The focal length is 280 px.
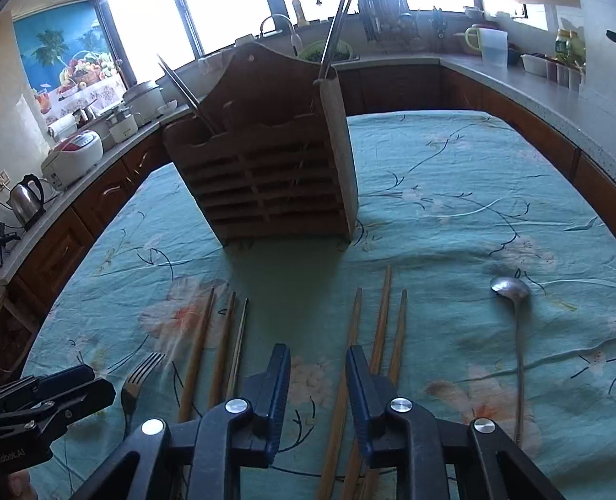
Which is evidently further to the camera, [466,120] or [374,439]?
[466,120]

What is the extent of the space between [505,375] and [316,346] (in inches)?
5.04

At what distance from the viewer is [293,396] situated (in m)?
0.159

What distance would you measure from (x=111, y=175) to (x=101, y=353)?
1.144 metres

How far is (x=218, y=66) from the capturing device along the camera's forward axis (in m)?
1.547

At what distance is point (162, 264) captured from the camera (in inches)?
12.15

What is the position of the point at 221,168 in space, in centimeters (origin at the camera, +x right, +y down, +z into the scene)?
(-7.3, -7.0, 22.6)

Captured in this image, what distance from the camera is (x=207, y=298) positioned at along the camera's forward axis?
24.5 cm

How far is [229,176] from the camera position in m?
0.231

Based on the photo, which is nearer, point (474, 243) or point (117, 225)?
point (474, 243)

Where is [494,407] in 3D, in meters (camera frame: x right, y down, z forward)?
(0.108, 0.088, 0.116)

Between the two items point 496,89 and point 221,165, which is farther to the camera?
point 496,89

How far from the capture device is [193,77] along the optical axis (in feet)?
5.296

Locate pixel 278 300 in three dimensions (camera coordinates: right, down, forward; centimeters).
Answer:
(-2.4, 4.0, 22.1)

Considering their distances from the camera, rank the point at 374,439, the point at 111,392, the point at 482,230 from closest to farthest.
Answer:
1. the point at 374,439
2. the point at 111,392
3. the point at 482,230

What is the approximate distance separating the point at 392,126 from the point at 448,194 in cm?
22.8

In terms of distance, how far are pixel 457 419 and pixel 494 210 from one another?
203 millimetres

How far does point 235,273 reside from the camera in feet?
0.847

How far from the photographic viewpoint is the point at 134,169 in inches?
45.89

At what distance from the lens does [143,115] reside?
4.698 ft

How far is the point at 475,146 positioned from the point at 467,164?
0.221ft

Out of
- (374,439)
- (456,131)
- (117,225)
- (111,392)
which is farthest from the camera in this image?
(117,225)

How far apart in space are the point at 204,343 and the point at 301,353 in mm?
84
